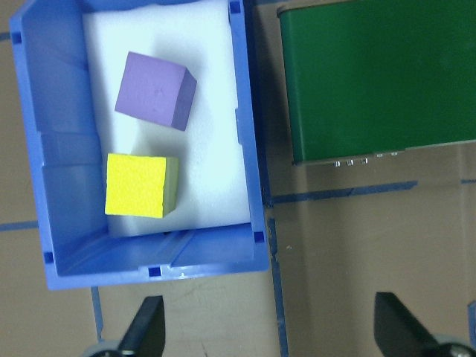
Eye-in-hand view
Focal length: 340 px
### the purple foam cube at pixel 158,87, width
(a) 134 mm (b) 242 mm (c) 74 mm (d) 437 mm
c

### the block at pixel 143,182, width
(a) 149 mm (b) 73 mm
b

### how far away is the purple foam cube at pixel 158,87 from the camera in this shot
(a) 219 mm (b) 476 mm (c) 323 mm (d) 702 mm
c

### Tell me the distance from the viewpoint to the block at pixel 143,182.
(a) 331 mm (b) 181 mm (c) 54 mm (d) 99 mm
a

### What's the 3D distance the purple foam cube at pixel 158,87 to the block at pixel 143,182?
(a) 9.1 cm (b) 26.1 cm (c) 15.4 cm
a

